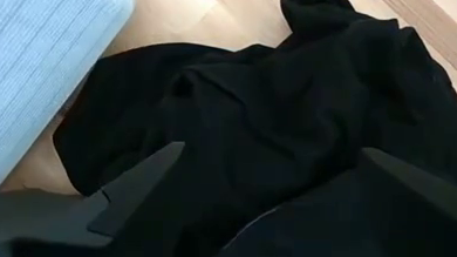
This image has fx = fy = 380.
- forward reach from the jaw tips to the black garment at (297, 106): 4.8 inches.
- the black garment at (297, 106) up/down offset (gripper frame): 1.3 inches down.
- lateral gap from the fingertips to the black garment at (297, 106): 1.0 inches to the right.
